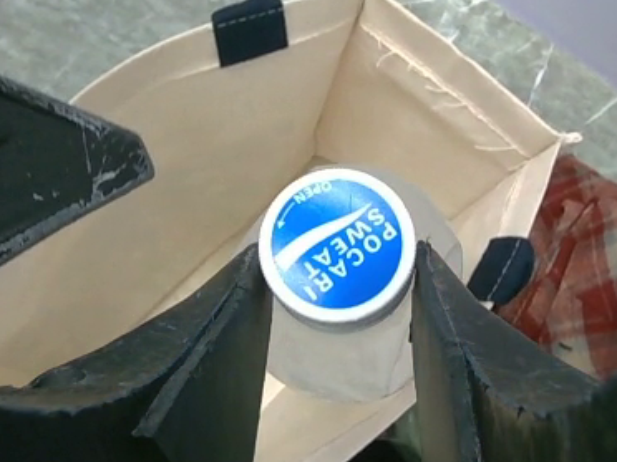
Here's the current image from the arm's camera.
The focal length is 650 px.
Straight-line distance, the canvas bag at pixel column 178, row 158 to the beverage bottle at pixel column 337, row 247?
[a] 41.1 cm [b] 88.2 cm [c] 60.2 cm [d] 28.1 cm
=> [d] 28.1 cm
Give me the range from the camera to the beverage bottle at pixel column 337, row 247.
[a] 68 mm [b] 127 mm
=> [b] 127 mm
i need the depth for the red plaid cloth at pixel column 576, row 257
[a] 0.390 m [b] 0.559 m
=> [b] 0.559 m
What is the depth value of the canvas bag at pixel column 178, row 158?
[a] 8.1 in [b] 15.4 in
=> [b] 15.4 in
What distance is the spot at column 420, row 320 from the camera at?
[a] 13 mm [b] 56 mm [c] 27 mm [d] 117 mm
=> [d] 117 mm
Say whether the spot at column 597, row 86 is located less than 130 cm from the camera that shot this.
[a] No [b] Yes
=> [b] Yes
